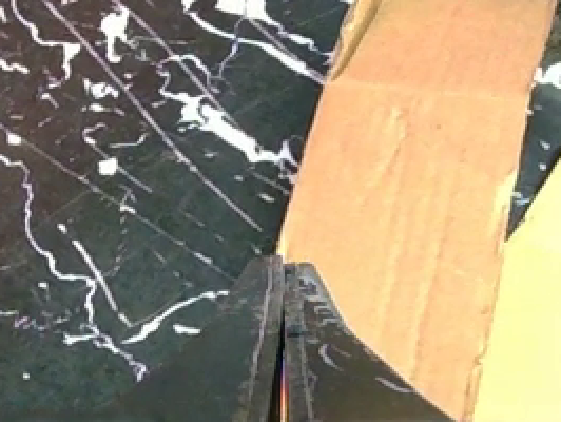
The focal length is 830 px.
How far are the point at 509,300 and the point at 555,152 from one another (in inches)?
2.25

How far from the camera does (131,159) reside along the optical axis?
11.44 inches

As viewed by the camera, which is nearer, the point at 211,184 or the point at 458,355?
the point at 458,355

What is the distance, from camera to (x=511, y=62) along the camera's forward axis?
189mm

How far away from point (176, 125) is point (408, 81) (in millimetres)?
121

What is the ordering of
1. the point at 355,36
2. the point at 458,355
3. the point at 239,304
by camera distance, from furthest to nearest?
1. the point at 355,36
2. the point at 458,355
3. the point at 239,304

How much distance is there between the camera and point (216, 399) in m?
0.086

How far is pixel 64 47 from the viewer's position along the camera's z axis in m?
0.304

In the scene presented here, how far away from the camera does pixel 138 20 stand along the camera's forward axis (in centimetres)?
30.6

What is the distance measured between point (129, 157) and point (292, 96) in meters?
0.062

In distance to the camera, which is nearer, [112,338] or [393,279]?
[393,279]

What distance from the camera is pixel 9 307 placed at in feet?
0.908

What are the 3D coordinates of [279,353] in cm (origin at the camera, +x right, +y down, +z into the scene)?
(0.0, 1.8, 10.6)

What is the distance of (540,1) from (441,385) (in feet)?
0.319

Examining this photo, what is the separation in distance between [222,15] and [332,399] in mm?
240

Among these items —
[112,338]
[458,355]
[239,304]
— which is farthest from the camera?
[112,338]

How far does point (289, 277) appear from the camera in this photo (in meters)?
0.136

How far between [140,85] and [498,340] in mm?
153

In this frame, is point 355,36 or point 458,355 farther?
point 355,36

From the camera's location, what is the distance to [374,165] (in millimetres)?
190

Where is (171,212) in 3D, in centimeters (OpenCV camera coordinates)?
(-3.7, 0.0, 28.5)

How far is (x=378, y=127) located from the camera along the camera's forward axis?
19.2cm

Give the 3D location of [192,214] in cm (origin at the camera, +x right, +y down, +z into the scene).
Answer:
(-3.0, 0.1, 28.4)
